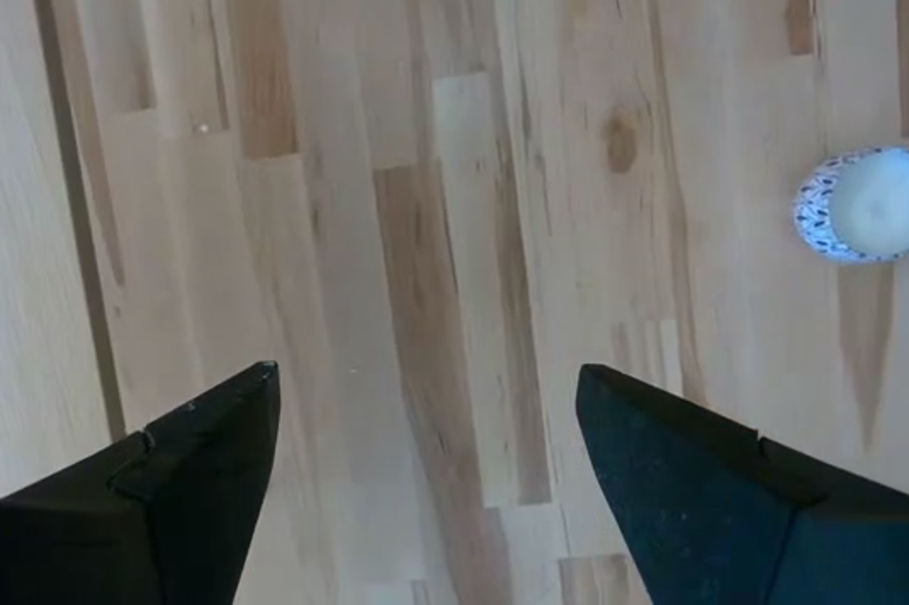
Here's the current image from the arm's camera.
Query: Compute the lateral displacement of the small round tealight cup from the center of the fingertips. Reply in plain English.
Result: For the small round tealight cup: 0.250 metres right.
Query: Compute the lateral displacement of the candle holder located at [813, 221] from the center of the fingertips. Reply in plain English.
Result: For the candle holder: 0.229 metres right.
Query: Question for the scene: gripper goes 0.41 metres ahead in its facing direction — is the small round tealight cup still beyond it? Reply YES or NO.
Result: NO
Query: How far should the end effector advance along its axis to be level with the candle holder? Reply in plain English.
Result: Still 0.204 metres.
